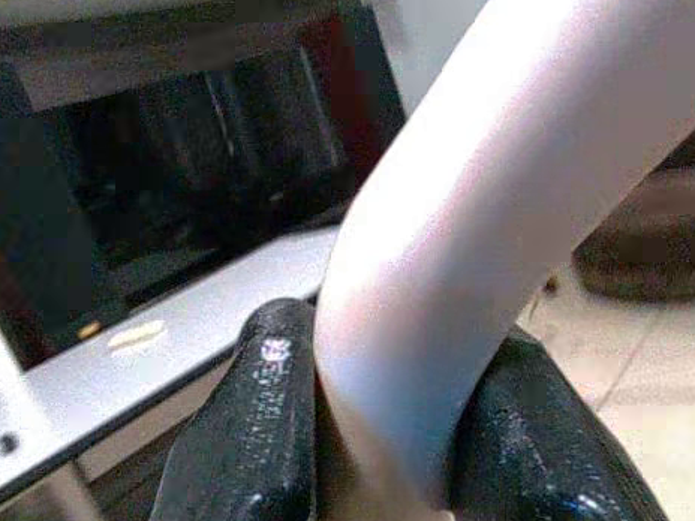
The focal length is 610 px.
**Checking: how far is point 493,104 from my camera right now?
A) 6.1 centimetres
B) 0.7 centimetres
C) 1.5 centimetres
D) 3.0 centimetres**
A)

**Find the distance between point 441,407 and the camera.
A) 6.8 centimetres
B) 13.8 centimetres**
A)

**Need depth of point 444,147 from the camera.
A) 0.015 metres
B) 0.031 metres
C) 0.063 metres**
C)

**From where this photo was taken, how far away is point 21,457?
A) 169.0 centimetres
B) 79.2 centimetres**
B)

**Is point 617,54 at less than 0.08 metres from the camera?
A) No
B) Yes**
B)

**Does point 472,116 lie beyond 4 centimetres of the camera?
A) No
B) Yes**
B)

